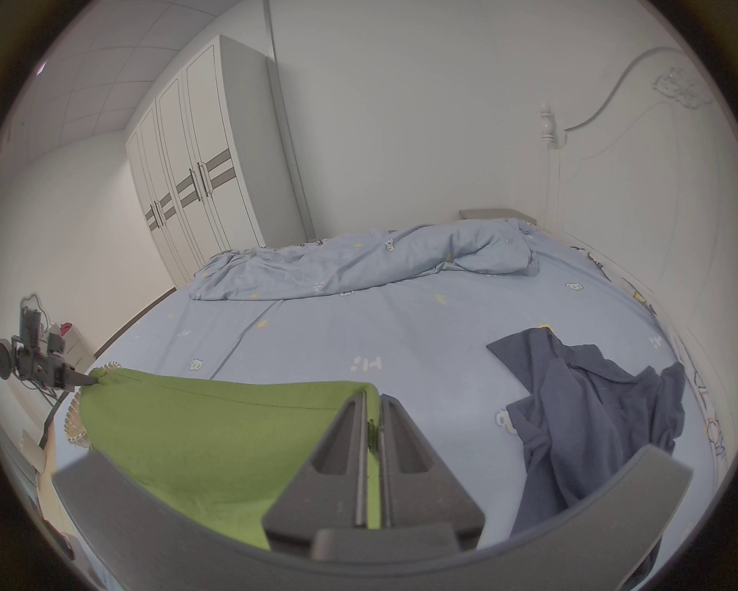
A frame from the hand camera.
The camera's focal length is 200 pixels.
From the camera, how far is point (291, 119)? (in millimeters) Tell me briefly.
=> The z-distance from the camera to point (291, 119) is 1094 millimeters.
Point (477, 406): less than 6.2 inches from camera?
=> no
